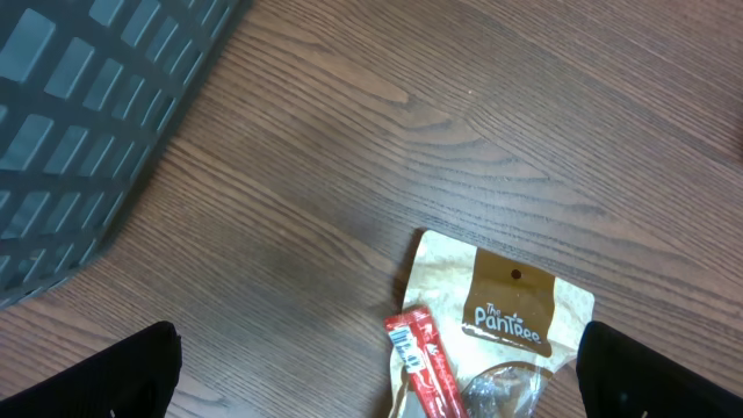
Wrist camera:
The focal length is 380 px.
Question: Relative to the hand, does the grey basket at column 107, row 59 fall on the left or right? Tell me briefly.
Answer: The grey basket is positioned to the gripper's left.

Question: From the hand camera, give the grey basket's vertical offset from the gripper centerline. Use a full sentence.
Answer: Relative to where the jaws point in the wrist view, the grey basket is 2.3 in up.

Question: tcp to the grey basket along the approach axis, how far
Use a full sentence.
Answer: Along where the gripper points, the separation between its tips and the grey basket is 4.5 in.

